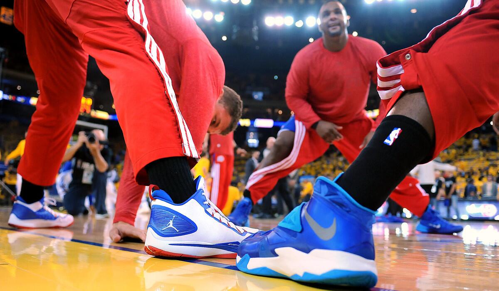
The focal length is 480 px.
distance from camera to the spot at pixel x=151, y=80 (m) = 1.209
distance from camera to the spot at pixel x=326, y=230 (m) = 0.970
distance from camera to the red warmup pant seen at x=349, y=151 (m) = 2.703
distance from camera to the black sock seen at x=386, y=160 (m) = 0.968
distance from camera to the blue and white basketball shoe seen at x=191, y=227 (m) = 1.177
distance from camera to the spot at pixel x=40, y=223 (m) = 2.094
